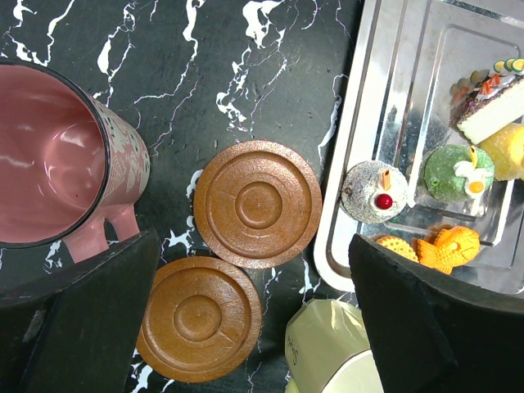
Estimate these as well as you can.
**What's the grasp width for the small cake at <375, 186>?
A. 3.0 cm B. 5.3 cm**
B

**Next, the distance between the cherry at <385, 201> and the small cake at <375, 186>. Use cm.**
1.5 cm

